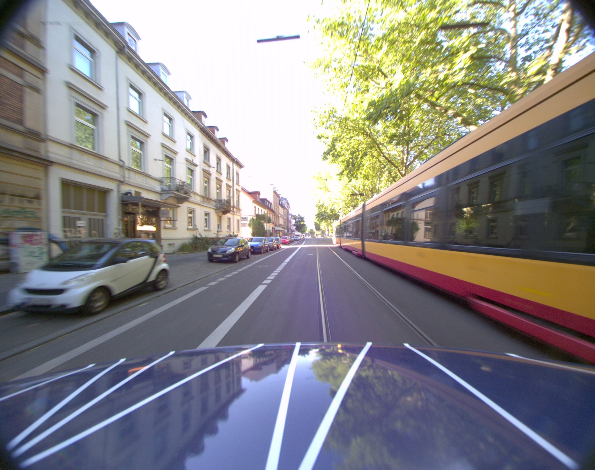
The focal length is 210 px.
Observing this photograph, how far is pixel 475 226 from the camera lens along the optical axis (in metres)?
3.38

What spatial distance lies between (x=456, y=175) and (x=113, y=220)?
14.8 metres

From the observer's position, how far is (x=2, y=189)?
724 cm

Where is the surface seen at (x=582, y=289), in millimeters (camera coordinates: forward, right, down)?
(1984, 2733, 519)

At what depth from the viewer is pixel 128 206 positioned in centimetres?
1236

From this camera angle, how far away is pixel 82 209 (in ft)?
32.9

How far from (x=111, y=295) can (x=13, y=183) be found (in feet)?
23.7

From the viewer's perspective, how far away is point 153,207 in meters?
13.8

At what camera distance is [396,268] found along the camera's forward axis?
6758 millimetres

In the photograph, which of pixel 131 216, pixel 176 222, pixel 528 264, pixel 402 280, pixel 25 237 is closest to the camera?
pixel 528 264

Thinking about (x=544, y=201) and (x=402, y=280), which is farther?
(x=402, y=280)

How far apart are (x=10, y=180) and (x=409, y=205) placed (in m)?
13.3

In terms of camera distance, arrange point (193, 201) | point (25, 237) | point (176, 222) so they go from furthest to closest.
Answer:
point (193, 201) → point (176, 222) → point (25, 237)

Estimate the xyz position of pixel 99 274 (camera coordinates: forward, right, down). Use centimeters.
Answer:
(451, -424, 86)

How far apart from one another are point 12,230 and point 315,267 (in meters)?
11.6

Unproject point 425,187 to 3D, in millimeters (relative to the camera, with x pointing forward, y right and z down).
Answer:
(4950, 3034, -1114)

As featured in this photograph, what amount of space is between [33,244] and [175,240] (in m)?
8.82

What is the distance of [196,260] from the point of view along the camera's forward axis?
13073 mm

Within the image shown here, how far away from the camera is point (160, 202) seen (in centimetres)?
1503

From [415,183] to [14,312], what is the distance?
9.03 meters

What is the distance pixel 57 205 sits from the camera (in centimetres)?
881

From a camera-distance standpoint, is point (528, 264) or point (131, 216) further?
point (131, 216)

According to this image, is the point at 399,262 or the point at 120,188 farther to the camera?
the point at 120,188
